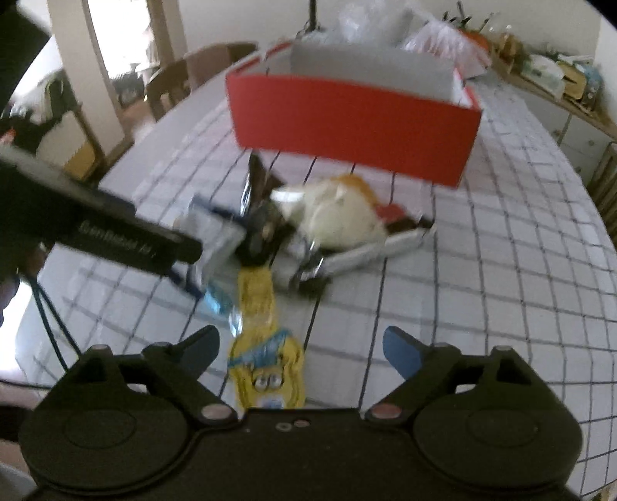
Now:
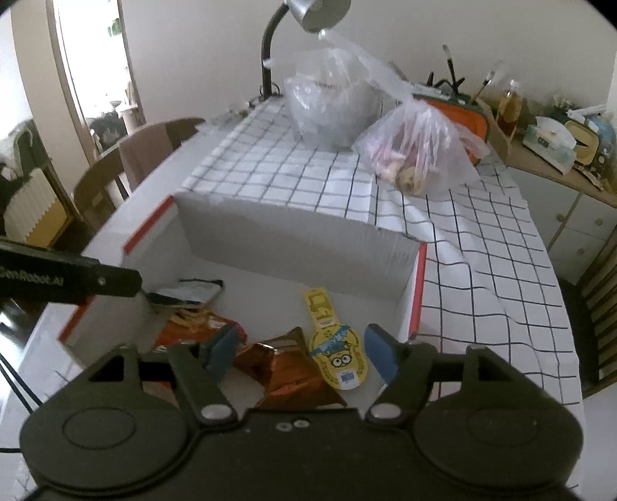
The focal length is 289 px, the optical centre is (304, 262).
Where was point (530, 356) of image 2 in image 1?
[541, 159]
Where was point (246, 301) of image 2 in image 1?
hidden
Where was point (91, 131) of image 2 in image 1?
[113, 88]
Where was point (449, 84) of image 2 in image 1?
[458, 21]
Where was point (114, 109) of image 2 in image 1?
[133, 70]
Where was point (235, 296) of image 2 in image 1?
hidden
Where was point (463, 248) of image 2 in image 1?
hidden
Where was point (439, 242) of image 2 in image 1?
hidden
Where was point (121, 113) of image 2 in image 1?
[140, 73]
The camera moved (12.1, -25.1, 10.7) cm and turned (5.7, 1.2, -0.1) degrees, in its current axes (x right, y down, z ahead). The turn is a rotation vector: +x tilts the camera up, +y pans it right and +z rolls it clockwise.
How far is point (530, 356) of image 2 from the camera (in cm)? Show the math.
In image 1: (541, 159)
Lens distortion: too large to triangulate
Depth ≈ 25.3 cm
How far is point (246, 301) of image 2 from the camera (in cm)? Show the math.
In image 1: hidden, so can't triangulate
Depth ≈ 32.9 cm
